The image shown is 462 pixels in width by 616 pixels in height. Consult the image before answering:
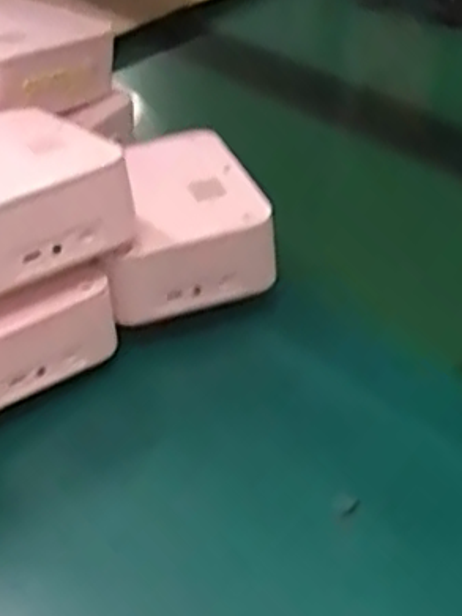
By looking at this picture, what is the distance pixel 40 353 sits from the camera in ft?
1.512

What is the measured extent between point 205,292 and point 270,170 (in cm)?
55.2

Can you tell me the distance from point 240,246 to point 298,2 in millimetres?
517

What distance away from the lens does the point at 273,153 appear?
1.023 metres

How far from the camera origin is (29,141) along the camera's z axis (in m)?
0.477

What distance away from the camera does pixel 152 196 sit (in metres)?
0.513

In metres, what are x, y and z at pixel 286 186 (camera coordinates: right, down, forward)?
(0.063, -0.137, 1.054)

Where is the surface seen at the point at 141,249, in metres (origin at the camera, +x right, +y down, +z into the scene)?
(-0.046, -0.030, 0.479)

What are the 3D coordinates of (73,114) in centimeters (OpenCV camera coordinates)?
(-10.0, -12.3, 59.7)

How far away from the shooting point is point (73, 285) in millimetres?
459

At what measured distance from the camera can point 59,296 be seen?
0.458 m

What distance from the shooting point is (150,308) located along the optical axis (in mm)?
498

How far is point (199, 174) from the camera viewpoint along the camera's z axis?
546mm

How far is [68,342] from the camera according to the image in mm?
468
